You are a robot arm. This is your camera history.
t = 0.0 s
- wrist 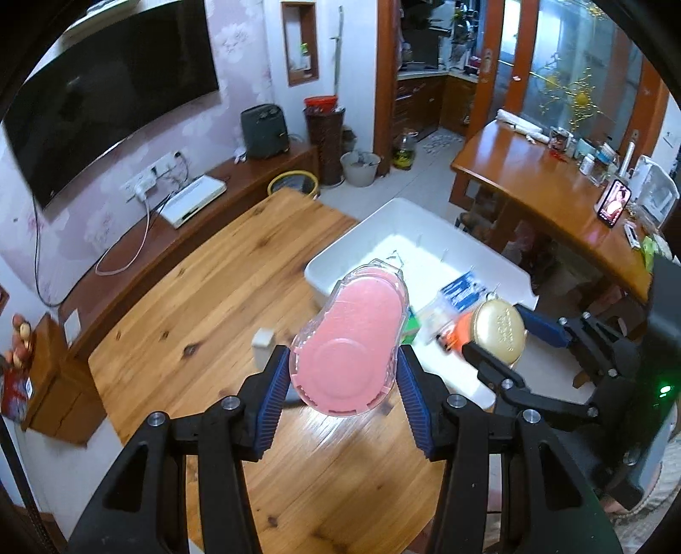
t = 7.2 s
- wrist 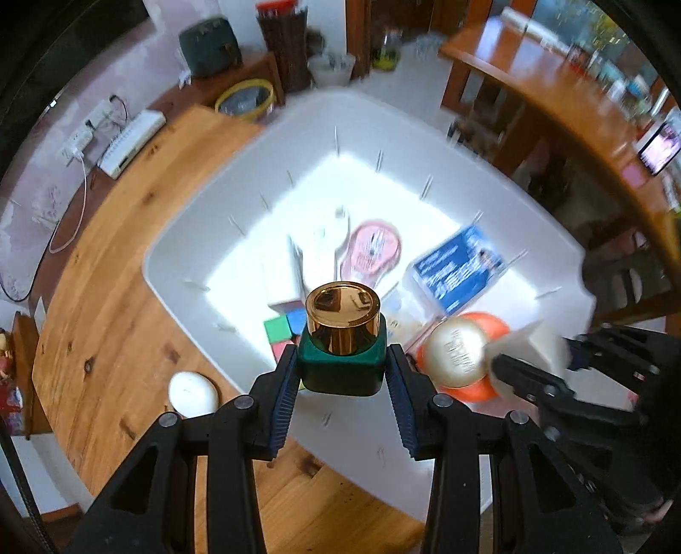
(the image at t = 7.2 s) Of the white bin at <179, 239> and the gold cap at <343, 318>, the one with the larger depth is the white bin.
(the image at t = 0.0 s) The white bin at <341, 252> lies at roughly sixteen inches from the camera.
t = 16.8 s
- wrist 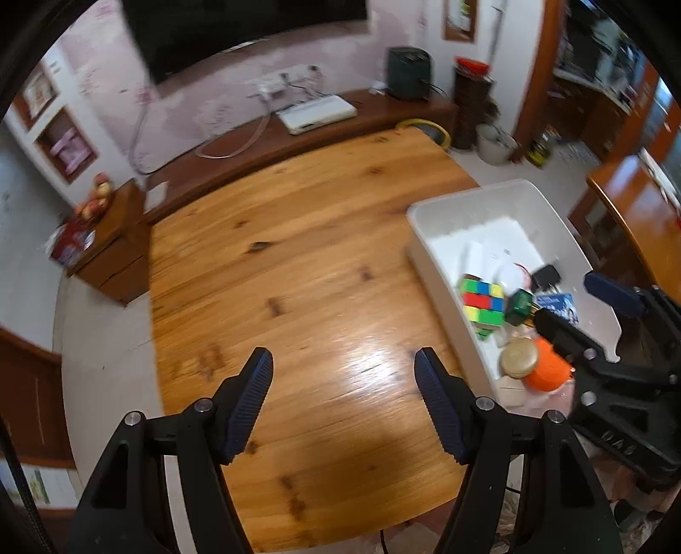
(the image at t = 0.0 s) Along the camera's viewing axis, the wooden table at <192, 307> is seventeen inches out.
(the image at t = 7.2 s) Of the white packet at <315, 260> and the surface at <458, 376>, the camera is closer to the surface at <458, 376>.
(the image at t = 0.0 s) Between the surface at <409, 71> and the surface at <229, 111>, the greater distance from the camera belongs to the surface at <409, 71>.
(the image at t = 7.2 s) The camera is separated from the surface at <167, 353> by nine inches.
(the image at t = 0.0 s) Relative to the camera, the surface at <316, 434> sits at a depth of twelve inches.
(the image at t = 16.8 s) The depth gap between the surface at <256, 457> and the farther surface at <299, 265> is four inches.
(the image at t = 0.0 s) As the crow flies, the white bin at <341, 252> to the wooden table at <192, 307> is eleven inches.
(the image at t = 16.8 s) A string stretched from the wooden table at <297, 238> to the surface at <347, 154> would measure nine inches.
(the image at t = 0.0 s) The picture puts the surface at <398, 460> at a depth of eleven inches.
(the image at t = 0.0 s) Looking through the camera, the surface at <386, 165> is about sixty-eight inches away.
